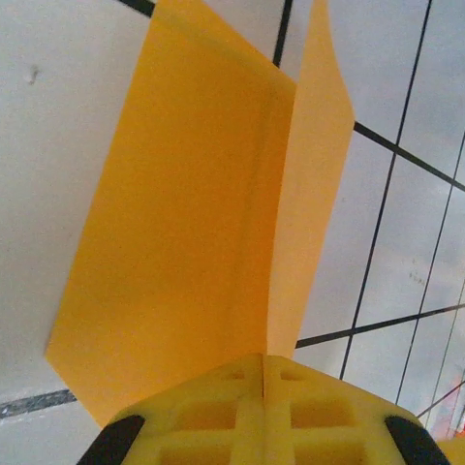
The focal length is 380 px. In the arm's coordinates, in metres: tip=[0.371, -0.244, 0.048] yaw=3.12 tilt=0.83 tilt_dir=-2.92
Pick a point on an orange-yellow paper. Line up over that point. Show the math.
Orange-yellow paper: at (168, 295)
Spot straight below the gripper: (173, 324)
Offset right in the picture ≈ 0.000 m
Offset up in the picture ≈ 0.010 m
Picture right, in the arm's axes = (cos(yaw), sin(yaw)) = (cos(3.12), sin(3.12)) = (-1.000, 0.022)
Picture up, in the arm's axes = (-sin(yaw), cos(yaw)) = (-0.022, -1.000)
Move = offset right · picture right + offset up · picture up = 0.000 · (-1.000, 0.022) + 0.010 · (-0.022, -1.000) = (0.000, -0.010) m
Target = tip + move = (0.371, -0.244) + (0.000, -0.010) = (0.371, -0.254) m
Distance to move = √(0.000² + (-0.010)²) = 0.010 m
Already lined up (within 0.02 m)? 0.010 < 0.02, so yes
